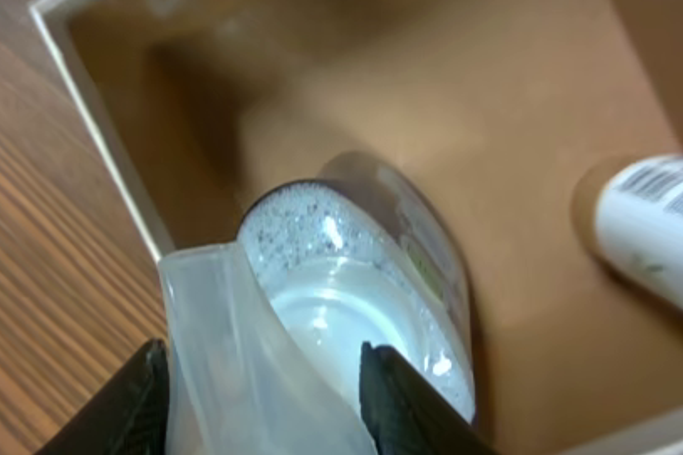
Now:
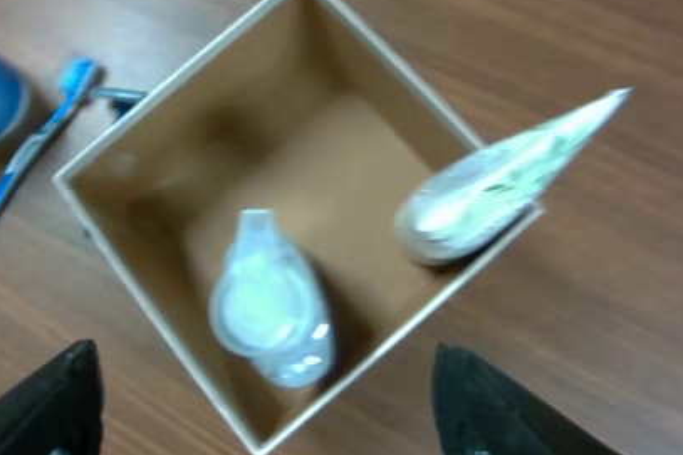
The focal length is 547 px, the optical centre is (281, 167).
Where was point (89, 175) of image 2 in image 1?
[97, 10]
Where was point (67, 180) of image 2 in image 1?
[55, 23]
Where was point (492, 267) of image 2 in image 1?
out of view
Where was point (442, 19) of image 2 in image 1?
out of view
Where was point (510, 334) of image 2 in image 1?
out of view
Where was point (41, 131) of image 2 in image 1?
out of view
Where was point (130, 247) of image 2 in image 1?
[154, 150]
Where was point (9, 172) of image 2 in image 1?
out of view
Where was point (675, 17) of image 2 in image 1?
out of view
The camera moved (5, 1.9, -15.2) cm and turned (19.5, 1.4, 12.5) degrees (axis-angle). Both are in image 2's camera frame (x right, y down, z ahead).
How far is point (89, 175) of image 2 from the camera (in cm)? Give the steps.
Match in image 1: (97, 10)
Lens distortion: small
With the camera's turn undone = (97, 10) rotated by (-19.5, -1.4, -12.5) degrees = (78, 242)
Disparity in y = 242 - 175 = 67 px
Pixels from centre = 242 - 167 = 75 px
Depth = (focal length * move down - pixels from centre * move ahead) / disparity = (547 * 1.9 - 75 * (-15.2)) / 67 = (1039.3 - (-1140)) / 67 = 2179.3 / 67 = 32.5 cm
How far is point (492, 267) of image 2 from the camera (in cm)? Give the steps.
Match in image 1: out of view, so can't triangulate
Estimated depth: about 36.0 cm
